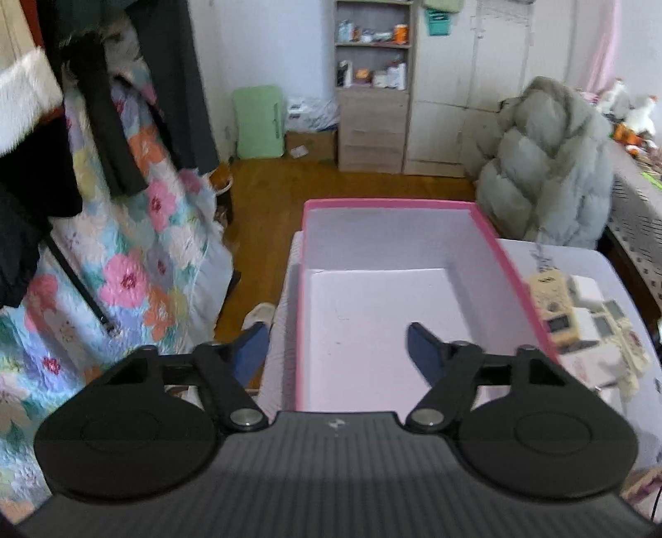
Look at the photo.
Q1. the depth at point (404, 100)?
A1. about 174.1 cm

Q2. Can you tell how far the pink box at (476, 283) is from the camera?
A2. about 34.5 cm

